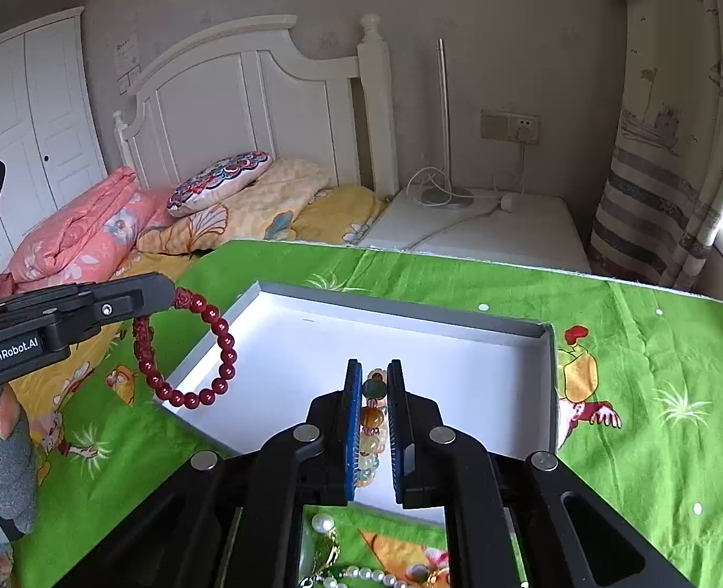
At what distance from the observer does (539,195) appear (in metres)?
0.858

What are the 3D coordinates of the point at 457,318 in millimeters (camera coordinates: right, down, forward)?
(81, 21, 268)

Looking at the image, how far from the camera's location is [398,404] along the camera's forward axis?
9.3 centimetres

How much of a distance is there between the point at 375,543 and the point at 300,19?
4.013 ft

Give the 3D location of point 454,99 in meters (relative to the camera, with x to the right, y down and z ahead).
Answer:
(0.264, -0.563, 0.798)

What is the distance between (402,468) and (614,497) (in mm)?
195

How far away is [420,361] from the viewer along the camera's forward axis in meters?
0.263

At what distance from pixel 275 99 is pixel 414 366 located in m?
1.049

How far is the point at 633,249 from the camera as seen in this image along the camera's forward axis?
0.513 meters

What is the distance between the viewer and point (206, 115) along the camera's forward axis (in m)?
1.064

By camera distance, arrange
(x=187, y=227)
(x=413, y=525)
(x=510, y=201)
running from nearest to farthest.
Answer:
(x=413, y=525)
(x=510, y=201)
(x=187, y=227)

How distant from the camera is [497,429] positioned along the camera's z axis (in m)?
0.202

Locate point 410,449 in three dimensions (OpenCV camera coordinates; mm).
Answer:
(12, 39, 75)

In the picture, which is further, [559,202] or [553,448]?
[559,202]

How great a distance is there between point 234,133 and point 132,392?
1114mm

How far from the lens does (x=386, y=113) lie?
0.854 m

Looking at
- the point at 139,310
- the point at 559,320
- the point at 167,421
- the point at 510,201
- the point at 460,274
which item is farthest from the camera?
the point at 510,201

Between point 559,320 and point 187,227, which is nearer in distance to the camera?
point 559,320

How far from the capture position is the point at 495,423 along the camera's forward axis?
206 mm

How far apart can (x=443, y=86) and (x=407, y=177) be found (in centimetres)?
33.6

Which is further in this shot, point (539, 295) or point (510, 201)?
point (510, 201)

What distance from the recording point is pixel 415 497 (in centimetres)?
6.5

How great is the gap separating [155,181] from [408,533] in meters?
1.831
